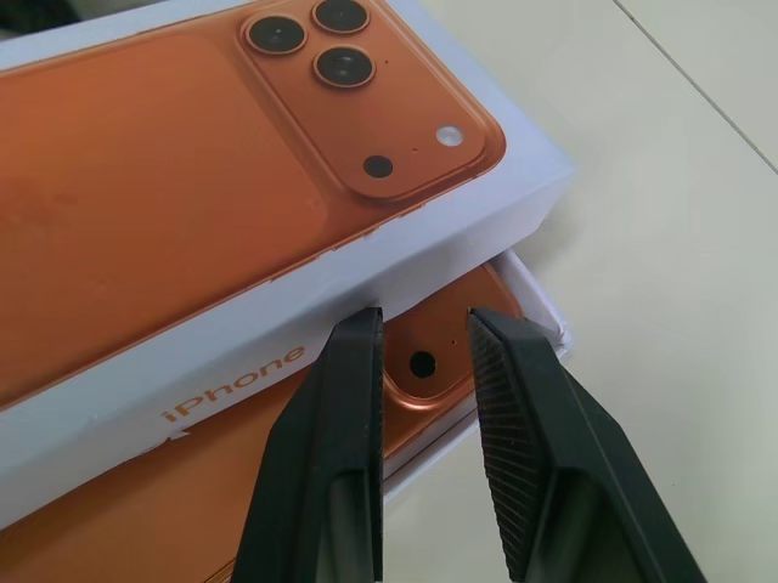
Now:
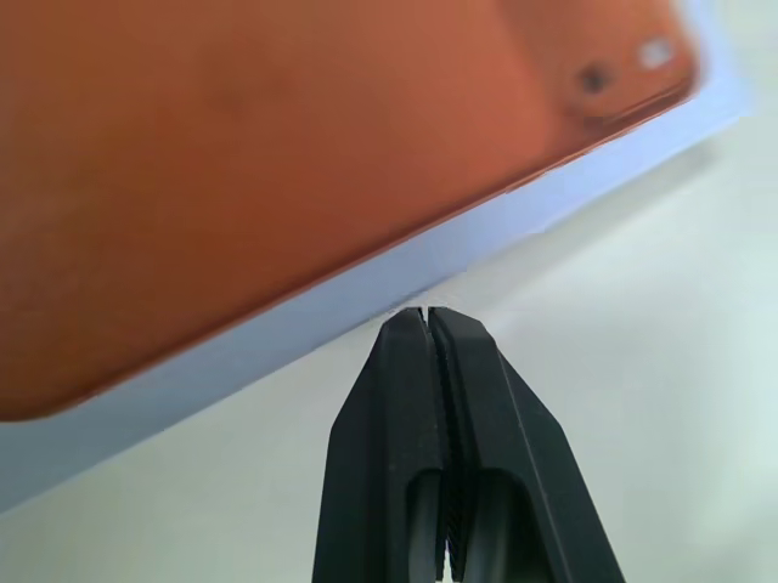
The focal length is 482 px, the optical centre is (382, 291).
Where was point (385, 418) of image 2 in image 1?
on the gripper
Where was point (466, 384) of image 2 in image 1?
on the gripper
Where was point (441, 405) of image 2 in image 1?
on the gripper
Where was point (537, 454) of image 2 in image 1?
on the gripper
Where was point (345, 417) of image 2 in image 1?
on the gripper
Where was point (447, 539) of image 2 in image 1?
on the gripper
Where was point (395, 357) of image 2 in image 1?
on the gripper
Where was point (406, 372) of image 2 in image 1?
on the gripper
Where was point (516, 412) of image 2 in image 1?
on the gripper
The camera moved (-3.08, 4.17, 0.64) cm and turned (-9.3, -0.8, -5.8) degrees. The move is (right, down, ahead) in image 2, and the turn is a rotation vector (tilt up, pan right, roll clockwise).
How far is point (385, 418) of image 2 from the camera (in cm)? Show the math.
In image 1: it moves with the camera, so can't triangulate
Depth by eye ≈ 6.4 cm
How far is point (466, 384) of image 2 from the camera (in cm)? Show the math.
In image 1: it moves with the camera, so can't triangulate
Depth by eye ≈ 6.8 cm
